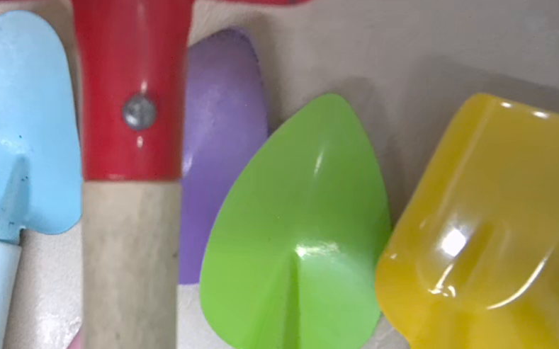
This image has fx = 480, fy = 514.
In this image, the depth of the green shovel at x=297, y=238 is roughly 209 mm.
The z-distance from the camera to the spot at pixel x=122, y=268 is 73 mm.
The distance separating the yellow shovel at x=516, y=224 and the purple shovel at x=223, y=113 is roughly 110 mm.
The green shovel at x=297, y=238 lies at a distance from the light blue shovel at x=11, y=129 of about 138 mm.
